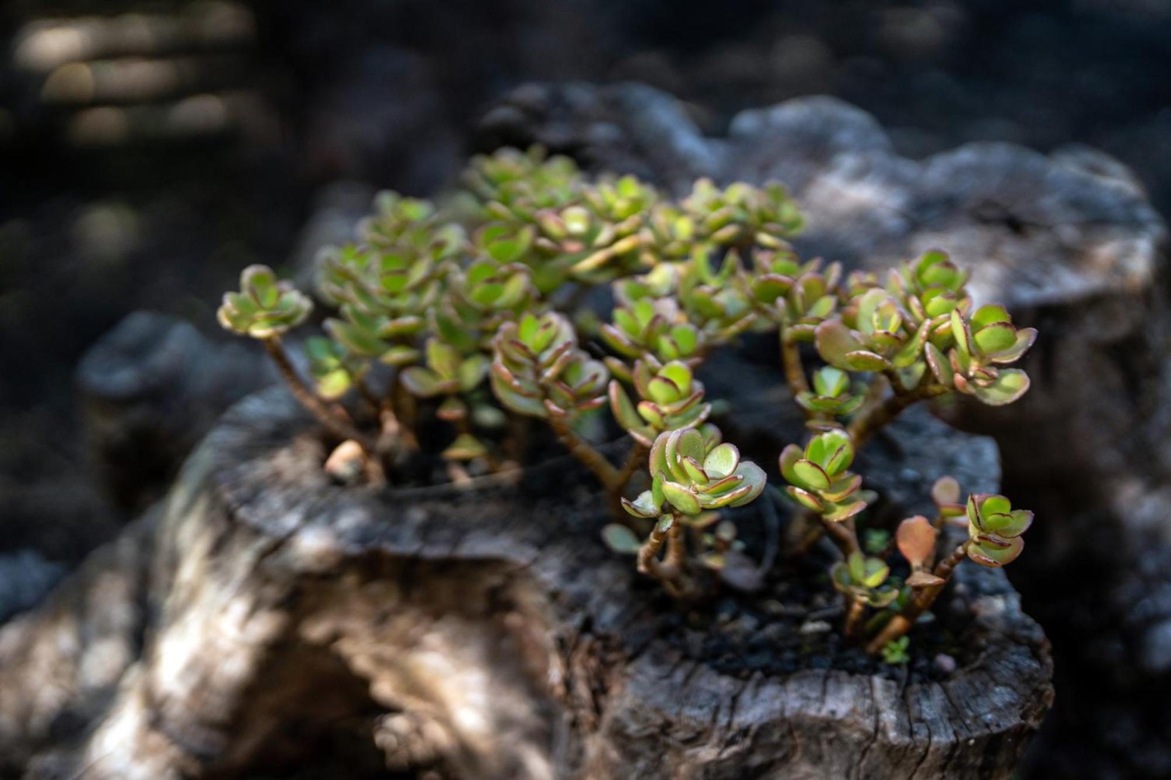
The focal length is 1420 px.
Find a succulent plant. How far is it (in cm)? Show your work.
Pixel: (657, 342)
Endpoints: (253, 266), (1026, 512)
Size in the image = sqrt((1026 - 253)**2 + (512 - 266)**2) = 811 px
Actual size ~ 40.2 cm
Distance = focal length * actual size / size in the image = 1420 * 40.2 / 811 = 70.4 cm
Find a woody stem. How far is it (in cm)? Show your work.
Pixel: (918, 602)
Endpoints: (873, 651), (969, 541)
Size in the image = sqrt((969 - 873)**2 + (651 - 541)**2) = 146 px
Actual size ~ 6.6 cm
Distance = focal length * actual size / size in the image = 1420 * 6.6 / 146 = 64.2 cm
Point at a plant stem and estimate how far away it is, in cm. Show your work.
Pixel: (312, 401)
Endpoints: (261, 341), (371, 458)
Size in the image = sqrt((371 - 261)**2 + (458 - 341)**2) = 161 px
Actual size ~ 8.5 cm
Distance = focal length * actual size / size in the image = 1420 * 8.5 / 161 = 75.0 cm
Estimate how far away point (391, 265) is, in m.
0.73
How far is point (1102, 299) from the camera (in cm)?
82.0
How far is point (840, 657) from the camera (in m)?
0.66
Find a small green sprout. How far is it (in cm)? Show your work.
Pixel: (688, 501)
Endpoints: (656, 577), (718, 430)
Size in the image = sqrt((718 - 656)**2 + (577 - 430)**2) = 160 px
Actual size ~ 6.7 cm
Distance = focal length * actual size / size in the image = 1420 * 6.7 / 160 = 59.5 cm
